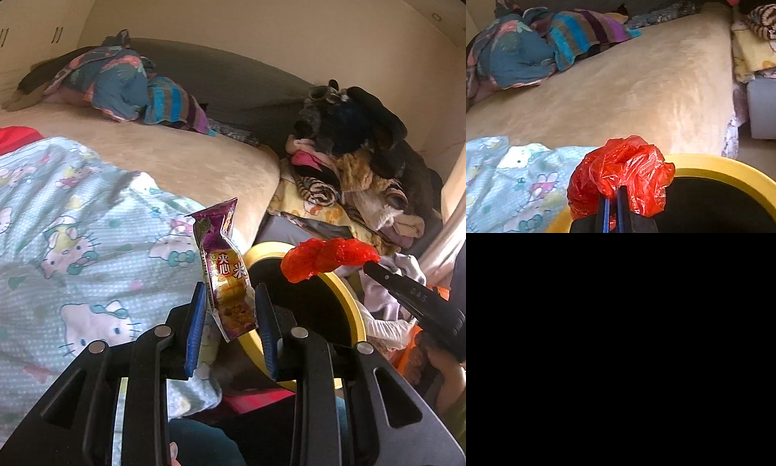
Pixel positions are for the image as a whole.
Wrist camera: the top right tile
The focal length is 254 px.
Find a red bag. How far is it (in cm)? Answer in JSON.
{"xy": [621, 178], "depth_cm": 12.2}
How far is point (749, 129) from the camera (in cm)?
89.2
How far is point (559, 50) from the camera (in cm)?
109.6
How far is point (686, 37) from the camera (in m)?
0.784
